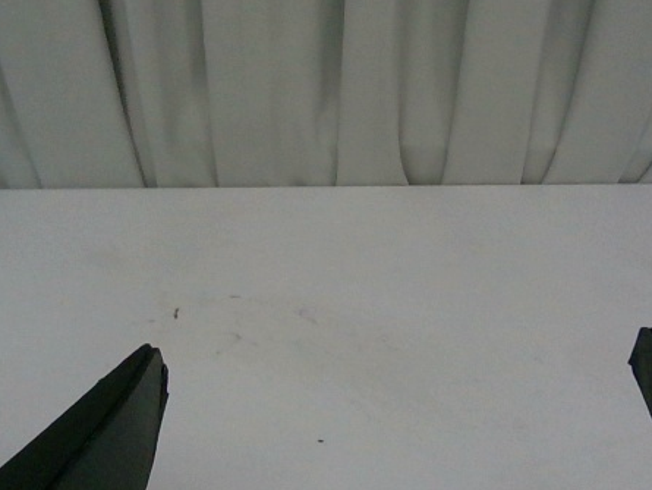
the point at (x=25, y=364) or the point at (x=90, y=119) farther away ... point at (x=90, y=119)
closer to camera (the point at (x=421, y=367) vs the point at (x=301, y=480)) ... point at (x=301, y=480)
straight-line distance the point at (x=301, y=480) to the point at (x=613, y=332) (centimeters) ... 29
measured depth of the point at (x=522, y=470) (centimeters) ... 38
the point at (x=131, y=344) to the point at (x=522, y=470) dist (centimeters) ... 31
